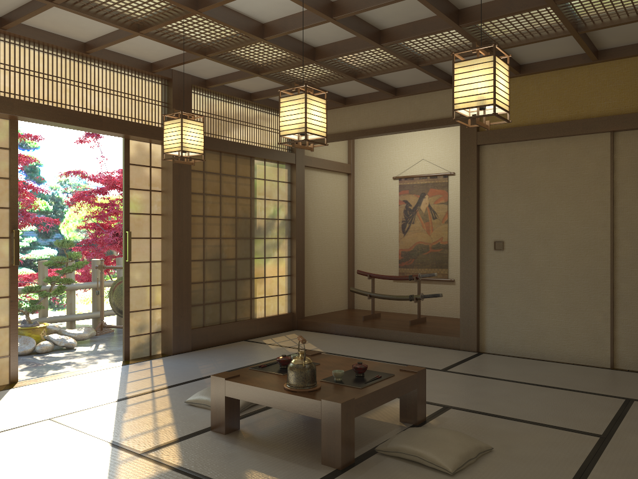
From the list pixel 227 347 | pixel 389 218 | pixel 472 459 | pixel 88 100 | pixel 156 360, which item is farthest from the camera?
pixel 389 218

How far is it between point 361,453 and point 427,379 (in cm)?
179

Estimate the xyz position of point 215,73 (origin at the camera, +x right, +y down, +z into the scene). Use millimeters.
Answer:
(-1114, -1784, 5935)

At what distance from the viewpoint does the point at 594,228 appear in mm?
5309

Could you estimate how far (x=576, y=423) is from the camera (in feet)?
11.9

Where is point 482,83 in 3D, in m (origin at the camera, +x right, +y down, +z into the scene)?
(0.80, -0.76, 2.72)

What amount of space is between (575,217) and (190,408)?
13.1 ft

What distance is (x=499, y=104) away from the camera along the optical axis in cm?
274

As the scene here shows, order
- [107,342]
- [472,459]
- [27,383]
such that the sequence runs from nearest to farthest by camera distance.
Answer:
[472,459]
[27,383]
[107,342]

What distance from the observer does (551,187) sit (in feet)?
18.2

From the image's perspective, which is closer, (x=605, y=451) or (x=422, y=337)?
(x=605, y=451)

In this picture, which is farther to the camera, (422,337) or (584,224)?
(422,337)

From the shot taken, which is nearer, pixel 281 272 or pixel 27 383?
pixel 27 383

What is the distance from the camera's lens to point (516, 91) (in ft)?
18.9

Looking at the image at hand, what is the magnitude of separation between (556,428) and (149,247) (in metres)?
4.16

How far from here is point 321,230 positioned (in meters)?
8.01

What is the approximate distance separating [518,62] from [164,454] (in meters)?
4.83

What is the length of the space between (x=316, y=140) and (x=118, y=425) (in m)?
4.63

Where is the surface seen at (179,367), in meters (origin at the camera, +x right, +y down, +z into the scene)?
(-1.31, 1.21, 5.20)

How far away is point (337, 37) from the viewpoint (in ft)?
16.4

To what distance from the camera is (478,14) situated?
4292mm

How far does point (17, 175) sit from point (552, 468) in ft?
15.0

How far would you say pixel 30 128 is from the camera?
10795 millimetres
